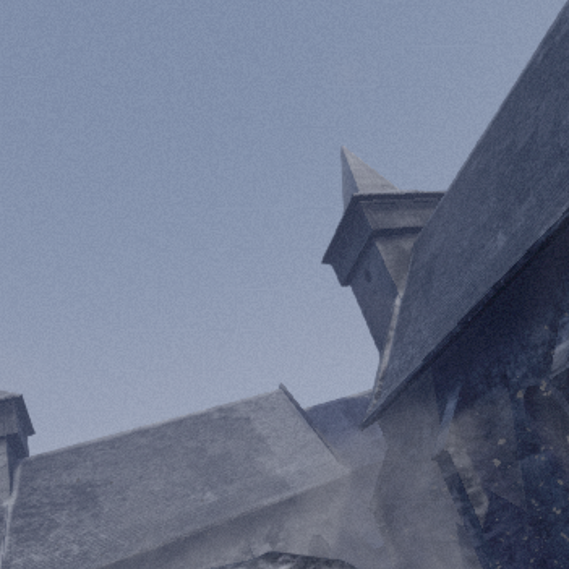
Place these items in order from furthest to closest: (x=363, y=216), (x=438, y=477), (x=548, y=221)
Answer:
1. (x=363, y=216)
2. (x=438, y=477)
3. (x=548, y=221)

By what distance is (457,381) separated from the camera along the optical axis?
39.5 feet

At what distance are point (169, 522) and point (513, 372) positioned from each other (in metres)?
16.1

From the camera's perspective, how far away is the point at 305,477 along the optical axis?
75.5 feet

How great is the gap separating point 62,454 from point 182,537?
827 cm

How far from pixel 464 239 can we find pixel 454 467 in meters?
6.06

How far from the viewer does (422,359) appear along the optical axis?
12.5 m

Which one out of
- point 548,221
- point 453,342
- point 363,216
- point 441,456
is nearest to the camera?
point 548,221

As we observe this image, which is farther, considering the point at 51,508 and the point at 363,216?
the point at 51,508

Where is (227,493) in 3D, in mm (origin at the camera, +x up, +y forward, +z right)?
(-8749, 22472, -2162)

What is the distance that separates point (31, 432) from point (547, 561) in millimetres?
25274

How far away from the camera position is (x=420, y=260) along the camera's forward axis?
17808 millimetres

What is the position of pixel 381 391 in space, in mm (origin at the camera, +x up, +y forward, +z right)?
(-3410, 16257, 3190)

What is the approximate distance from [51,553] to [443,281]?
1718 centimetres

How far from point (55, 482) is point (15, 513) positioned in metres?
1.82

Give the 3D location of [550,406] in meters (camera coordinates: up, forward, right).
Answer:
(-2.49, 9.86, 5.46)

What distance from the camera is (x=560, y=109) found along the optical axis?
33.4ft

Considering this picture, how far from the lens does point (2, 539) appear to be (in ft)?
68.9

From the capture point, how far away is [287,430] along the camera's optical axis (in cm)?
2618

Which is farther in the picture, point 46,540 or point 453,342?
point 46,540

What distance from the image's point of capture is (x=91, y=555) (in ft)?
66.0

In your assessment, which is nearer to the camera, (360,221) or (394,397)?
(394,397)

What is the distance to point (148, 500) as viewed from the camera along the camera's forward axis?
2250 centimetres
